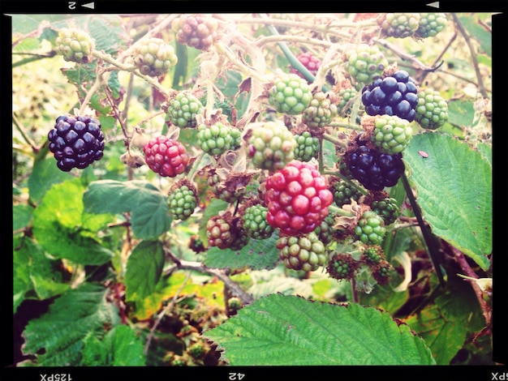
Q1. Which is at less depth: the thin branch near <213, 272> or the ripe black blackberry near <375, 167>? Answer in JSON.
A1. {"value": "ripe black blackberry"}

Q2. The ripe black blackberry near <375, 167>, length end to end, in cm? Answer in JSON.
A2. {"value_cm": 1.6}

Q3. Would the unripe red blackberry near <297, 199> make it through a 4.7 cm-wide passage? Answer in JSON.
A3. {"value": true}

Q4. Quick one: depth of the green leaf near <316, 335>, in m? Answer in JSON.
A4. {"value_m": 0.203}

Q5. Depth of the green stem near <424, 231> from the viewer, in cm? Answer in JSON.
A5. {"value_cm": 21.4}

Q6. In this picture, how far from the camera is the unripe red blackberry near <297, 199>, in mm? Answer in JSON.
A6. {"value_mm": 170}

